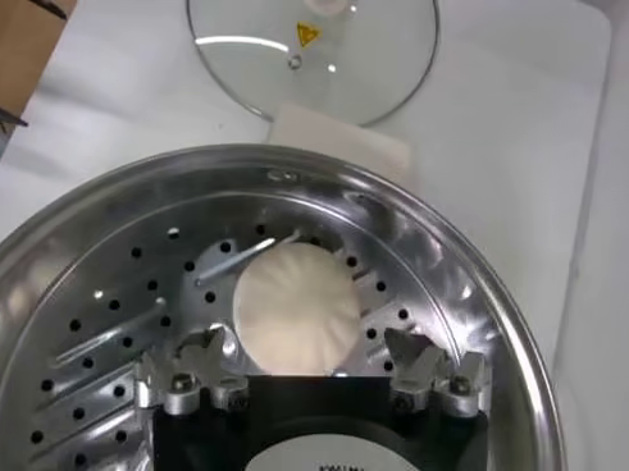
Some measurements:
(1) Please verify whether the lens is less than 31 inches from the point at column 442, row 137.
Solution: Yes.
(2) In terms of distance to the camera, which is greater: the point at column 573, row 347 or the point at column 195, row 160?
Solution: The point at column 573, row 347.
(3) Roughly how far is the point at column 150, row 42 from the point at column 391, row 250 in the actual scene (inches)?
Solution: 13.9 inches.
